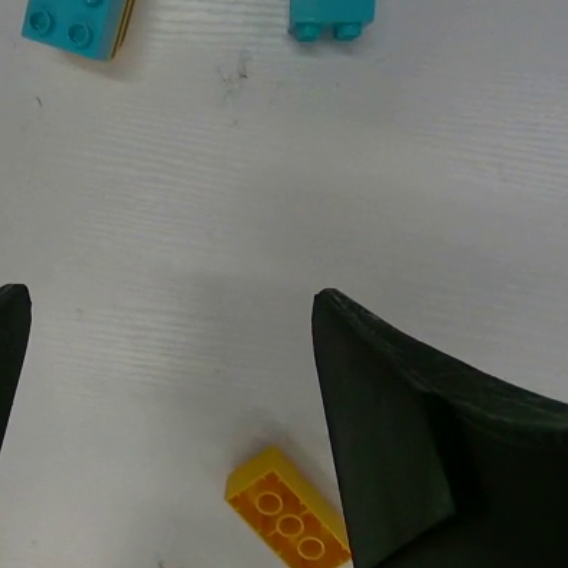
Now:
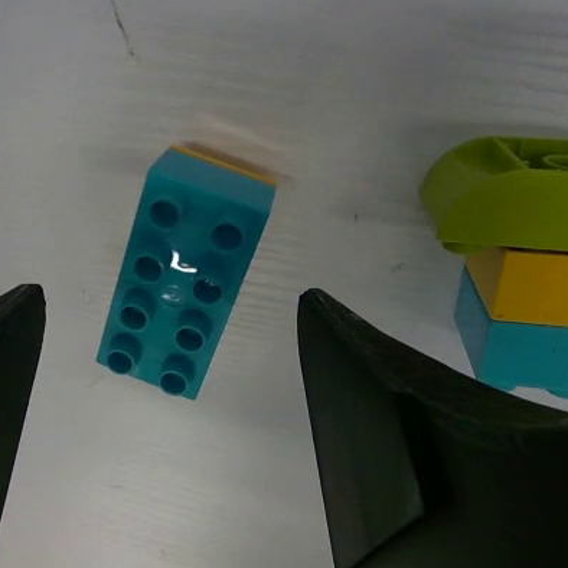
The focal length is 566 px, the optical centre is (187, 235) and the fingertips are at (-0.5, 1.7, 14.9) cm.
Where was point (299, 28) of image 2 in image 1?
out of view
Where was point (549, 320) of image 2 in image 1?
out of view
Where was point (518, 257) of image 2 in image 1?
out of view
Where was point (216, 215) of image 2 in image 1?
out of view
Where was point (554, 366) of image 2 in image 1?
[336, 1]
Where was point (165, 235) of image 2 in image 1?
out of view
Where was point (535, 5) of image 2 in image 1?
out of view
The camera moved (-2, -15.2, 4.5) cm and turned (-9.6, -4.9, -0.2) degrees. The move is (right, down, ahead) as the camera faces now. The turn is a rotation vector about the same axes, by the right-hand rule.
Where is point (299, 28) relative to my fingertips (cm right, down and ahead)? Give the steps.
Same point in image 1: out of view, so can't triangulate
Depth ~ 15.1 cm
Right of the camera = (x - centre x) * depth / focal length = (299 - 187) * 15.1 / 566 = 3.0 cm
Down from the camera = (y - centre y) * depth / focal length = (28 - 235) * 15.1 / 566 = -5.5 cm
From the fingertips = (right, down, depth) - fingertips = (3.0, -5.5, 15.1) - (-0.5, 1.7, 14.9) = (3.5, -7.2, 0.2) cm
Would closing now pinch that exact spot? no
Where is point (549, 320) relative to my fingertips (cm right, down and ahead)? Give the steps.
Same point in image 1: out of view, so can't triangulate
Depth ~ 13.5 cm
Right of the camera ~ 8.8 cm
Down from the camera ~ 2.1 cm
From the fingertips = (right, down, depth) - fingertips = (8.8, 2.1, 13.5) - (-0.5, 1.7, 14.9) = (9.3, 0.4, -1.4) cm
Would closing now pinch that exact spot? no
